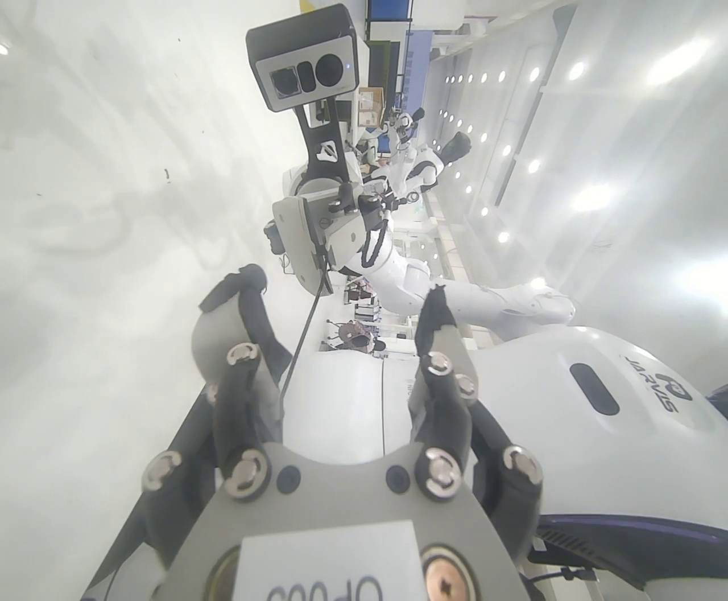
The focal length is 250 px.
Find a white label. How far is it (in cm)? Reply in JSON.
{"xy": [372, 562], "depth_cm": 4.8}
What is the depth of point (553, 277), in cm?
448.7
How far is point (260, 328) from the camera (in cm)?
9.5
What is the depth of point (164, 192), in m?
0.227
